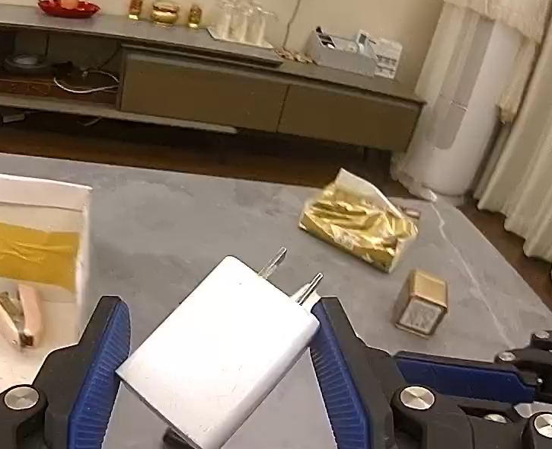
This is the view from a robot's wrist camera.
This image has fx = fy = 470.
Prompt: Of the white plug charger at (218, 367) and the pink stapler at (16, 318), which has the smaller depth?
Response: the white plug charger

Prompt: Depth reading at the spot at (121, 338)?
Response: about 0.11 m

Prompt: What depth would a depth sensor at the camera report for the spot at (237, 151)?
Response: about 1.85 m

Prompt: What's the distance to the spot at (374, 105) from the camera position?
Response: about 1.73 m

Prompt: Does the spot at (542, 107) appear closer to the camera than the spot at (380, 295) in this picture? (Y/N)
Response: N

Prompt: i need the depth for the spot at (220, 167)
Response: about 1.71 m

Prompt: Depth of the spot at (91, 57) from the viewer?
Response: about 1.66 m

